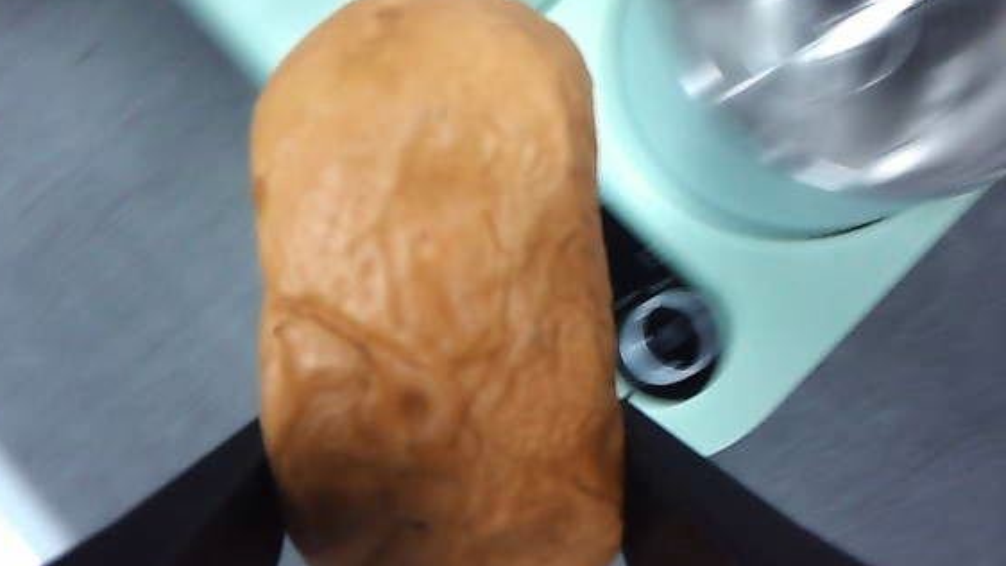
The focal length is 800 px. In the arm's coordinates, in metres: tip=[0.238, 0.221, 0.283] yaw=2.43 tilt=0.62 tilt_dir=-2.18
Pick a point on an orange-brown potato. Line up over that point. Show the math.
Orange-brown potato: pixel (434, 292)
Spot straight below the gripper: (453, 429)
Error right in the image ≈ 0.000 m
Error up in the image ≈ 0.016 m
Image right, in the arm's axes = (cos(yaw), sin(yaw)) = (cos(2.43), sin(2.43)) = (-0.757, 0.653)
Image up, in the arm's axes = (-sin(yaw), cos(yaw)) = (-0.653, -0.757)
Move = error right · image right + error up · image up = 0.000 · (-0.757, 0.653) + 0.016 · (-0.653, -0.757) = (-0.010, -0.012) m
Goal = tip + move = (0.238, 0.221) + (-0.010, -0.012) = (0.228, 0.209) m
Distance to move = √((-0.010)² + (-0.012)²) = 0.016 m
Lined up to begin with (within 0.02 m)? 0.016 < 0.02, so yes
